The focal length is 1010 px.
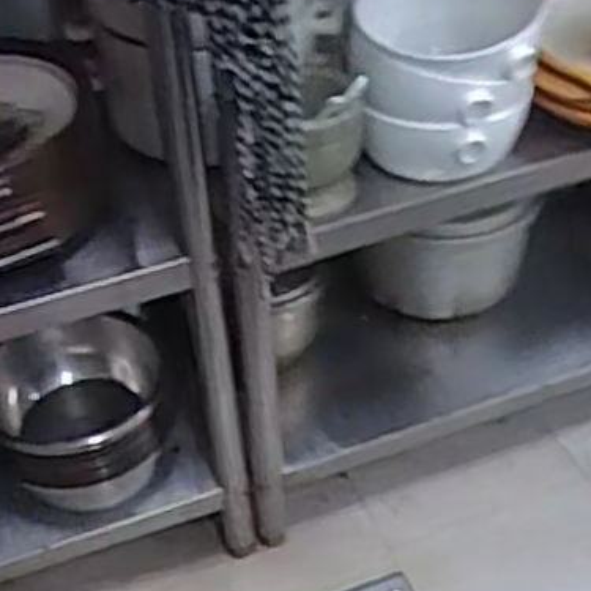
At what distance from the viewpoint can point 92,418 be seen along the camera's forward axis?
152.2 centimetres

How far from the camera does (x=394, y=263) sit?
164.0 cm

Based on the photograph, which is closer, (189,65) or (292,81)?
(292,81)

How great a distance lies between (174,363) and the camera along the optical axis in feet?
4.77

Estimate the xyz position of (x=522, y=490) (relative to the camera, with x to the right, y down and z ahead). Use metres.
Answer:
(0.379, 0.327, 1.687)

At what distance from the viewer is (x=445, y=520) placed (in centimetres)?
164.9

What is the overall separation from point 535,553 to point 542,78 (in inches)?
29.80

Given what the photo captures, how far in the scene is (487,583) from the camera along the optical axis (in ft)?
5.17

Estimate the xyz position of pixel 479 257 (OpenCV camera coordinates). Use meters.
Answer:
(0.295, -0.060, 1.638)

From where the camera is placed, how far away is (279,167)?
3.421 feet

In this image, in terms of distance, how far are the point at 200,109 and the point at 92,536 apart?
638 millimetres

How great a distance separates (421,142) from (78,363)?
60.2 cm

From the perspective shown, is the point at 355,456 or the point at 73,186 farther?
the point at 355,456

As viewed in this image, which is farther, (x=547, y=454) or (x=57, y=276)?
(x=547, y=454)

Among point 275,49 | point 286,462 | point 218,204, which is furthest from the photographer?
point 286,462

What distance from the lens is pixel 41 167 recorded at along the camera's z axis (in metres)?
1.15

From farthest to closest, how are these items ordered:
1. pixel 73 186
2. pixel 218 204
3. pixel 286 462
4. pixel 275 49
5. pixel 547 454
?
pixel 547 454 > pixel 286 462 > pixel 218 204 > pixel 73 186 > pixel 275 49

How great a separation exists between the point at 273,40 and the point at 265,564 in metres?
0.94

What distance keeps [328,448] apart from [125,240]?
52.5 centimetres

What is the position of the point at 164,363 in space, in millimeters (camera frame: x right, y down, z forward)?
(-190, 98, 1459)

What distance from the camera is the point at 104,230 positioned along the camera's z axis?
119.0cm

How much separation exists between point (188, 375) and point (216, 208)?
0.25 m

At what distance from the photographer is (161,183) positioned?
1189mm
